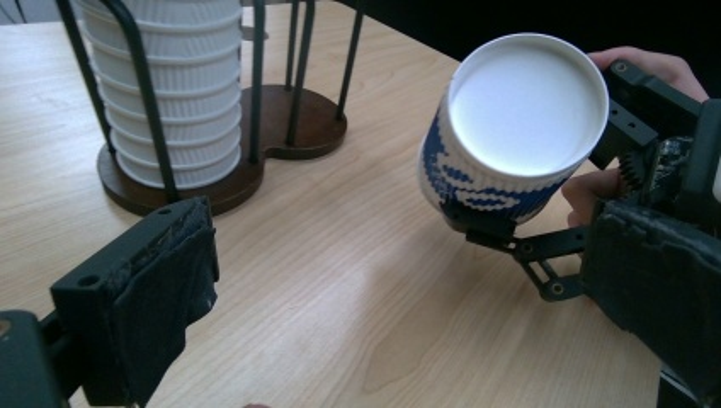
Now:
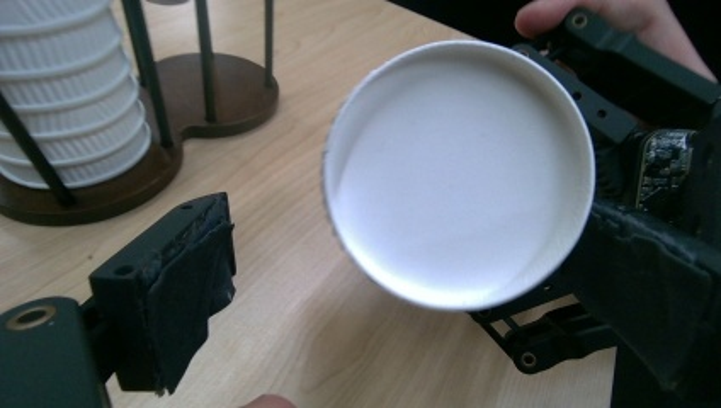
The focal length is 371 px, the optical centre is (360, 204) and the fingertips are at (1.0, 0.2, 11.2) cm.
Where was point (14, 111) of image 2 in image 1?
[160, 121]
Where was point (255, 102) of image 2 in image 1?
[327, 132]
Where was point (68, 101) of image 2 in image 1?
[196, 117]
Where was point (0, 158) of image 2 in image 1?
[131, 159]
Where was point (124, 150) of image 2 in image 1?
[222, 162]
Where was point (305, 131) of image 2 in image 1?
[368, 162]
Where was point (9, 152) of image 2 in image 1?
[139, 154]
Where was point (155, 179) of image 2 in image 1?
[244, 189]
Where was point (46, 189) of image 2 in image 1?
[161, 188]
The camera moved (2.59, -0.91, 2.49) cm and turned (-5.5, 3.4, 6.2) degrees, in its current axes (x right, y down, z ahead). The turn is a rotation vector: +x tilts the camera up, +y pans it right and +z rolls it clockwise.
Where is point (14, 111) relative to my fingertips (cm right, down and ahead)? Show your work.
In image 1: (160, 121)
Lens distortion: small
Without the rotation = (160, 121) rotated by (5.5, -3.4, -6.2) degrees = (115, 104)
Parallax in x = 115 − 14 = 101 px
Pixels from centre = 115 − 360 = -245 px
Depth = (focal length × move right − pixels from centre × move ahead) / parallax = (371 × 2.59 − (-245) × 2.49) / 101 = (960.89 − (-610.05)) / 101 = 1570.94 / 101 = 15.6 cm
Right of the camera = (x − centre x) × depth / focal length = (14 − 360) × 15.6 / 371 = -14.5 cm
Down from the camera = (y − centre y) × depth / focal length = (111 − 204) × 15.6 / 371 = -3.9 cm
From the fingertips = (right, down, depth) − fingertips = (-14.5, -3.9, 15.6) − (1.0, 0.2, 11.2) = (-15.5, -4.1, 4.4) cm
Between the fingers? no
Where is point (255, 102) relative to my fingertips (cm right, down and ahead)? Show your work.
In image 1: (327, 132)
Lens distortion: small
Without the rotation = (327, 132) rotated by (5.5, -3.4, -6.2) degrees = (294, 99)
Parallax in x = 294 − 255 = 39 px
Pixels from centre = 294 − 360 = -66 px
Depth = (focal length × move right − pixels from centre × move ahead) / parallax = (371 × 2.59 − (-66) × 2.49) / 39 = (960.89 − (-164.34)) / 39 = 1125.23 / 39 = 28.9 cm
Right of the camera = (x − centre x) × depth / focal length = (255 − 360) × 28.9 / 371 = -8.2 cm
Down from the camera = (y − centre y) × depth / focal length = (102 − 204) × 28.9 / 371 = -7.9 cm
From the fingertips = (right, down, depth) − fingertips = (-8.2, -7.9, 28.9) − (1.0, 0.2, 11.2) = (-9.2, -8.1, 17.7) cm
Between the fingers? no
